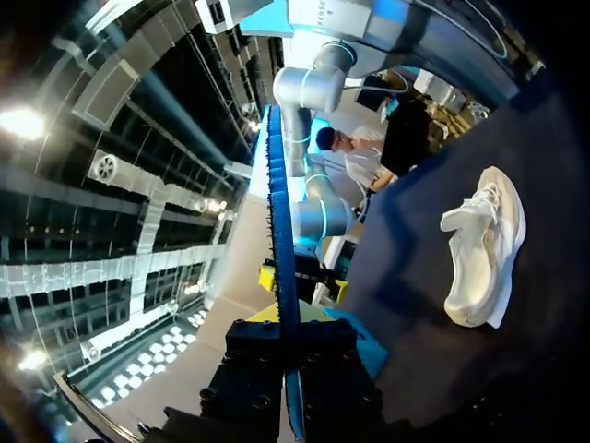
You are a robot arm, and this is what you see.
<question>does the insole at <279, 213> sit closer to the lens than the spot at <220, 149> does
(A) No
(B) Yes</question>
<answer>(B)</answer>
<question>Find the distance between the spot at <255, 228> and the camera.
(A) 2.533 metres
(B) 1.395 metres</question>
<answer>(A)</answer>
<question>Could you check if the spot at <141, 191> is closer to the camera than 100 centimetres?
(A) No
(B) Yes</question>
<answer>(A)</answer>
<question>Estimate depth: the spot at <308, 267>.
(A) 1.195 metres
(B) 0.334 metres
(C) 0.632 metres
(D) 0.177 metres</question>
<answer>(B)</answer>
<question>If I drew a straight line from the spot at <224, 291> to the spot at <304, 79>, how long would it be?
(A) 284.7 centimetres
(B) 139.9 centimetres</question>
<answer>(A)</answer>
